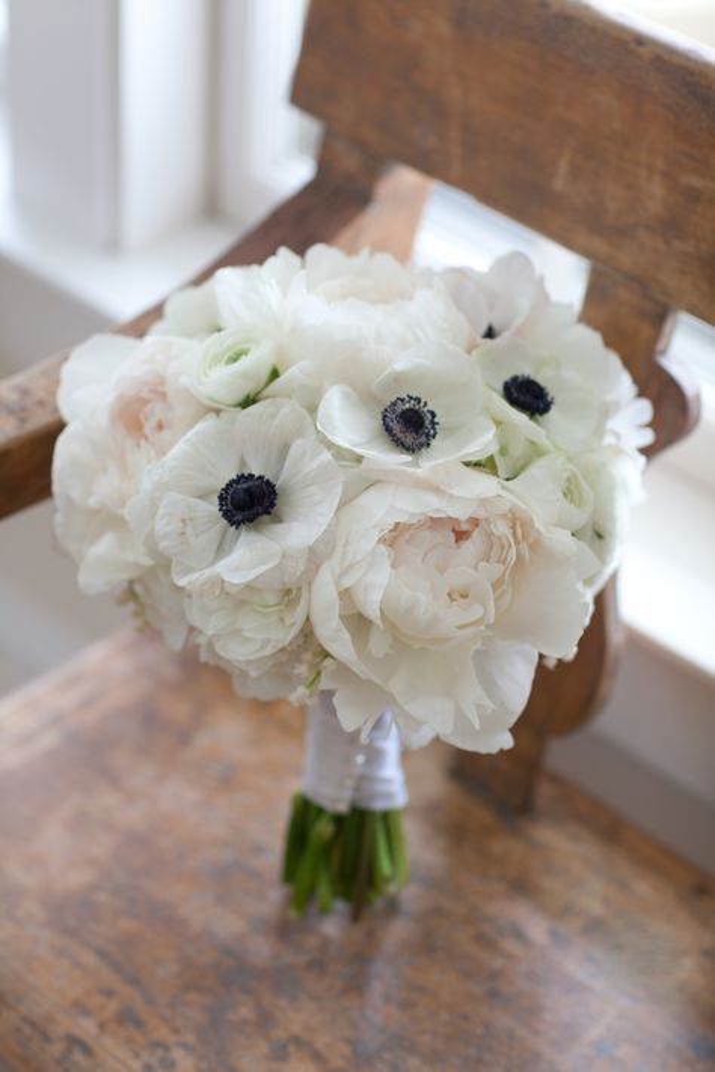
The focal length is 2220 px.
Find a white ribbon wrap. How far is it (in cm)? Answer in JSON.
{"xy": [350, 762], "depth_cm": 103.9}
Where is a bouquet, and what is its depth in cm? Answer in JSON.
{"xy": [356, 508], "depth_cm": 86.3}
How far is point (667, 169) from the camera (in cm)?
99.8
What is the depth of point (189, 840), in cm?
114.3
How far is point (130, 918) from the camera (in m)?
1.096
